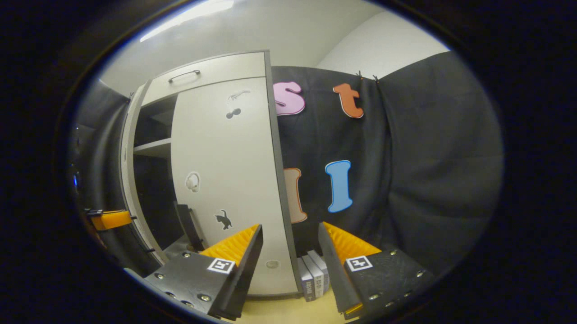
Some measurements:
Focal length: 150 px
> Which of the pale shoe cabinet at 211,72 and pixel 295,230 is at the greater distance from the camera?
pixel 295,230
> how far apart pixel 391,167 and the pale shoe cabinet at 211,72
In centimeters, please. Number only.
99.7
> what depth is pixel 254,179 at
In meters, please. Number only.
0.292
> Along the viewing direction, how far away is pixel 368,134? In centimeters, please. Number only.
71.0
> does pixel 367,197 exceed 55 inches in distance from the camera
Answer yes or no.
No.
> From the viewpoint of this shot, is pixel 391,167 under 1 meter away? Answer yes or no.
Yes.
